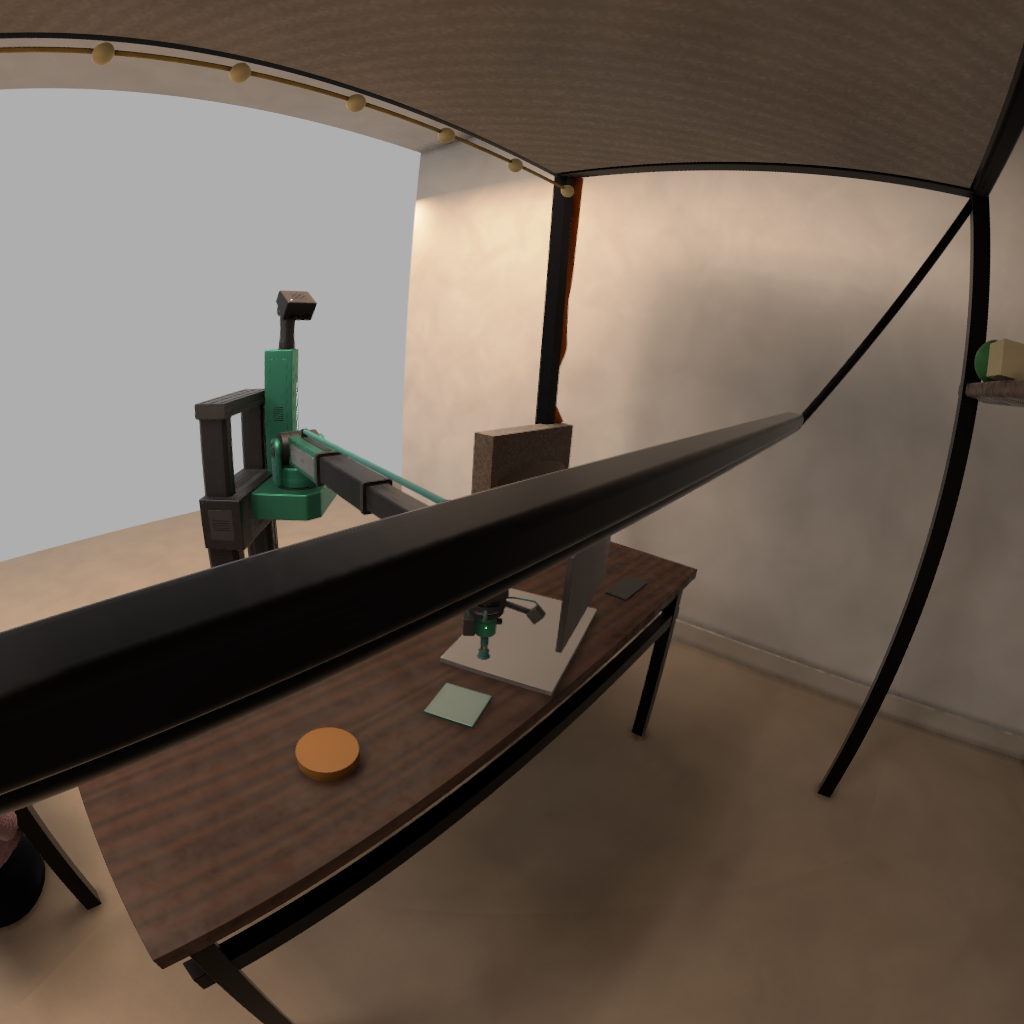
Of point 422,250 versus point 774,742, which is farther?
point 422,250

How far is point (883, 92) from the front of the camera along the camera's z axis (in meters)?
0.629

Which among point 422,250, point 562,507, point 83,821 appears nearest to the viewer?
point 562,507

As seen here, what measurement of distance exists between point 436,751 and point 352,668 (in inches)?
12.87

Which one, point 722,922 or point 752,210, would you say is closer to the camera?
point 722,922

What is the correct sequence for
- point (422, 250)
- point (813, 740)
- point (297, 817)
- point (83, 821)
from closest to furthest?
point (297, 817) < point (83, 821) < point (813, 740) < point (422, 250)

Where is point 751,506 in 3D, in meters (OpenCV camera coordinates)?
(1.200, -0.028, 2.372)

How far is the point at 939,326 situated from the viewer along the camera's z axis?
1592 millimetres

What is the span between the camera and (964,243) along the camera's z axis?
1.398 meters

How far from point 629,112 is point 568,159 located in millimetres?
484

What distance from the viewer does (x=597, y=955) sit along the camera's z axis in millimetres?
1046

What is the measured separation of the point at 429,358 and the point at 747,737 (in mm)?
3111

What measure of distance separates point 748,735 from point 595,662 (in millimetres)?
1301

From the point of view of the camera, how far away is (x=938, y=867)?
1101mm

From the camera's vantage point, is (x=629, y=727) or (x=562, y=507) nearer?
(x=562, y=507)

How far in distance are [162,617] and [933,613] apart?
9.086 ft

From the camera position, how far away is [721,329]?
2268mm

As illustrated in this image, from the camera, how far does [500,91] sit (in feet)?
3.411

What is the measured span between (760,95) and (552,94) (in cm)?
54.1

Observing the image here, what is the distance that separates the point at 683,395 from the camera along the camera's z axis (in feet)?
8.128

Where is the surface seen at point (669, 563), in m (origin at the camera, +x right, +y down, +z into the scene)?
(0.583, 0.191, 1.826)

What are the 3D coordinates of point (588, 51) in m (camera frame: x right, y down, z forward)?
(0.170, -1.023, 0.801)

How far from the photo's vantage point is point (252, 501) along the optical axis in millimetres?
1546
